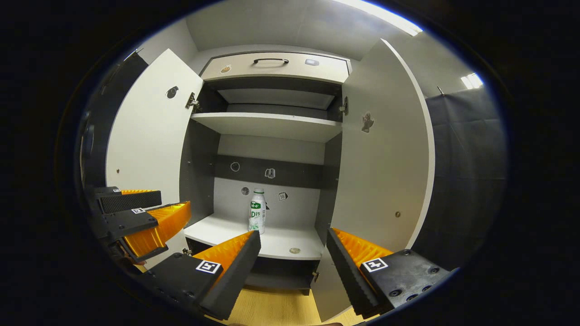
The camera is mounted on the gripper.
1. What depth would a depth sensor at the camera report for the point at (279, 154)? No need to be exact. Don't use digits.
six hundred one millimetres
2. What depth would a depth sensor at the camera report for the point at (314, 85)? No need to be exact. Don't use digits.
three hundred ninety-eight millimetres
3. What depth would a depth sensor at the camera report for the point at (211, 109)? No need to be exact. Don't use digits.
four hundred sixty-five millimetres
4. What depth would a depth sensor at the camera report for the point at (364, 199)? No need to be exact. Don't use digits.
two hundred twenty millimetres
